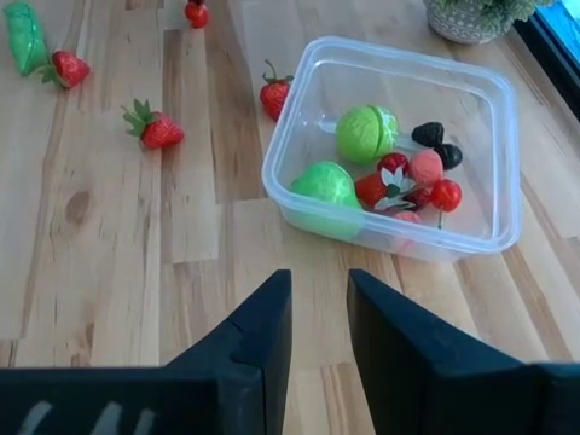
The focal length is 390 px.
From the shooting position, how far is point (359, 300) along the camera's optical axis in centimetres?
9.1

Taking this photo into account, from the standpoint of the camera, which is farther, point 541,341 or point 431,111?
point 431,111

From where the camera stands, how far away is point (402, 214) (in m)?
0.304

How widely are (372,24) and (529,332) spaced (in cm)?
34.7

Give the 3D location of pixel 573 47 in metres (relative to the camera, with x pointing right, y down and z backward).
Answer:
(0.321, -0.192, -0.447)

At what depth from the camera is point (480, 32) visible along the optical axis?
0.436 m

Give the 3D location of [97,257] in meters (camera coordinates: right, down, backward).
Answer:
(-0.140, 0.029, -0.282)

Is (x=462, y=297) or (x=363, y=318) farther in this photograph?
(x=462, y=297)

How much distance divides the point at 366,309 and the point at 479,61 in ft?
1.443

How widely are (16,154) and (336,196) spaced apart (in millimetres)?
264

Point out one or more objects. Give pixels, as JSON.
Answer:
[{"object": "clear tupperware", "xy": [395, 144]}]

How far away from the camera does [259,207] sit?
315 mm

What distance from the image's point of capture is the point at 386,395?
0.252 feet

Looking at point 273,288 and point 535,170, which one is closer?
point 273,288

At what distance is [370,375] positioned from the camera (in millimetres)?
85

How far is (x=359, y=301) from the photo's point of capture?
0.299ft

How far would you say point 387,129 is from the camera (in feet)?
1.038
